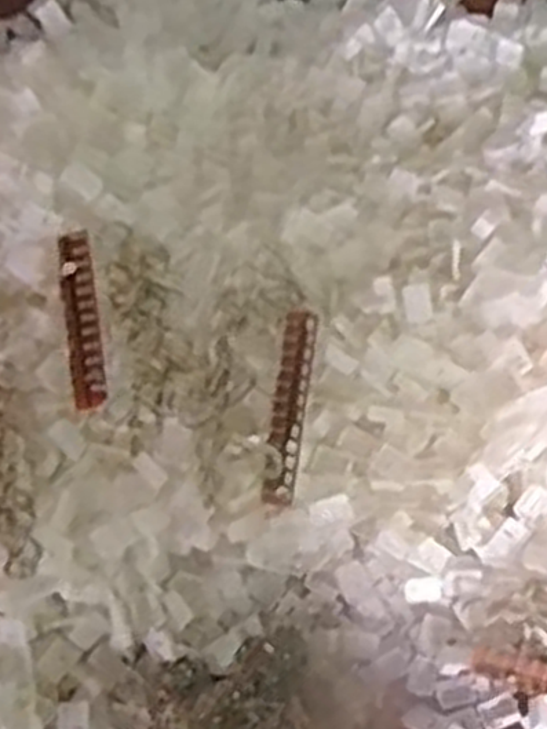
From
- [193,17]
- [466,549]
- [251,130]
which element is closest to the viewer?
[466,549]

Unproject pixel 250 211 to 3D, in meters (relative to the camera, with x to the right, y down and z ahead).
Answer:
(-0.016, -0.108, 0.835)

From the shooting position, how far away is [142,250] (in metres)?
0.751

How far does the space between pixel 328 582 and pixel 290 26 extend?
1.815 feet

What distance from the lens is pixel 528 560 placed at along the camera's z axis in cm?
72.7

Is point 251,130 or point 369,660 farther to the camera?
point 251,130

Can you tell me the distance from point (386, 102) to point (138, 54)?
197 mm

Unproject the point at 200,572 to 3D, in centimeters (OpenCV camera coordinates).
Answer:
(-5.1, 14.4, 75.5)

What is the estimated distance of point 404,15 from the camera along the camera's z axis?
3.136 ft

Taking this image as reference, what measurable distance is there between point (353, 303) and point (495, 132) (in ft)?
0.668

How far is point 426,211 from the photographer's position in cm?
82.3

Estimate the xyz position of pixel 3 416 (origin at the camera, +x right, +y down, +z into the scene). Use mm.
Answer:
(-168, 34, 698)

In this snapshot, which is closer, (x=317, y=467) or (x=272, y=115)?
(x=317, y=467)

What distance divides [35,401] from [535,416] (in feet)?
1.059

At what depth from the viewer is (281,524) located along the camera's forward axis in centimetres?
73.9

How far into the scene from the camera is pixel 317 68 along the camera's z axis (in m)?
0.955

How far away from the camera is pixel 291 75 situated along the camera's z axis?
37.71 inches

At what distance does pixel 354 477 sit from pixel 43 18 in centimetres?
51.4

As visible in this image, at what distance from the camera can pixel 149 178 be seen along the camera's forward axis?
0.842m

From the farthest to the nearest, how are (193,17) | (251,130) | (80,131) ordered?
(193,17), (251,130), (80,131)

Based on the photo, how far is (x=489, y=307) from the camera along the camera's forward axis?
743 mm

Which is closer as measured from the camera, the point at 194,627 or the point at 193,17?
the point at 194,627

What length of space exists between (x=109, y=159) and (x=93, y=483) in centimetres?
26.5
